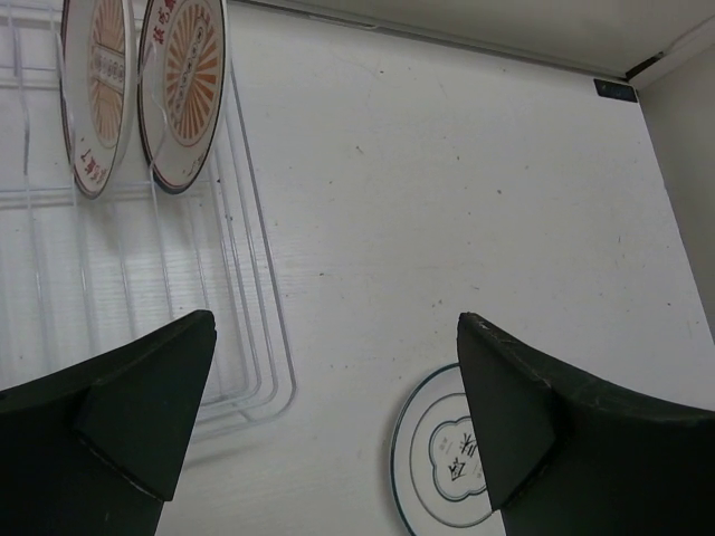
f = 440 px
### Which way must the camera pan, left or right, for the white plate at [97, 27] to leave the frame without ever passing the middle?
right

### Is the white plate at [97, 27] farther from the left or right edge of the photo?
right

